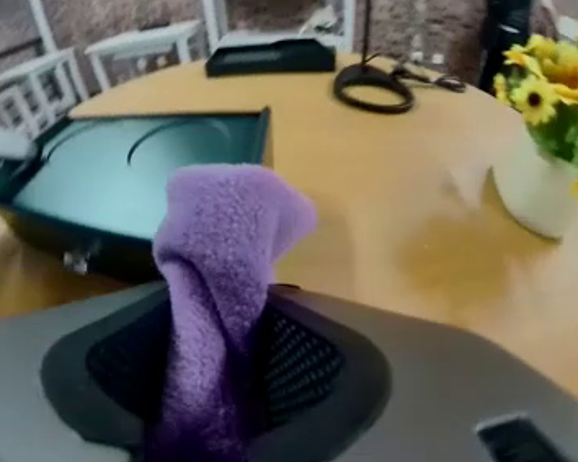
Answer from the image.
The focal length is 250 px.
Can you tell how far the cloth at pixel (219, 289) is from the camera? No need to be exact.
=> ~90 mm
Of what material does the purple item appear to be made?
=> Fabric
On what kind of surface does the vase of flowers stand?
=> It stands on a light brown wooden table.
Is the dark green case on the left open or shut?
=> Open
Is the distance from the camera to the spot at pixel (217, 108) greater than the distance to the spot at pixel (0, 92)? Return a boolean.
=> False
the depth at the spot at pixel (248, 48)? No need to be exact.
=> ~593 mm
